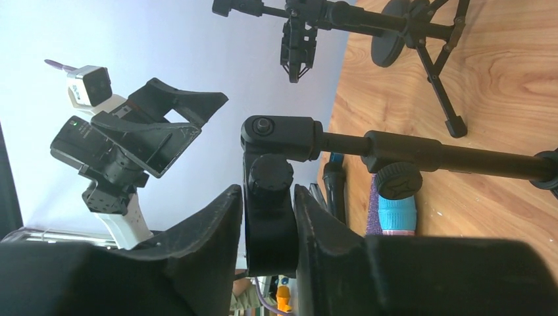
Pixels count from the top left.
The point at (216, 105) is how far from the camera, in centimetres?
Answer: Around 40.5 centimetres
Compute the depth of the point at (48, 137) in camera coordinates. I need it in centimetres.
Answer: Around 83.2 centimetres
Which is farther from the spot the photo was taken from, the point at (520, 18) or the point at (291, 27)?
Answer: The point at (291, 27)
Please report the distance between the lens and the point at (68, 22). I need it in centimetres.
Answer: Around 72.3 centimetres
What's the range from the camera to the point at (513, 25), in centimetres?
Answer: Around 25.0 centimetres
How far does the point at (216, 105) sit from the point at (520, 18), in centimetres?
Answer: Around 34.3 centimetres
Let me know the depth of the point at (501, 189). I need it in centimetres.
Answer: Around 24.1 centimetres
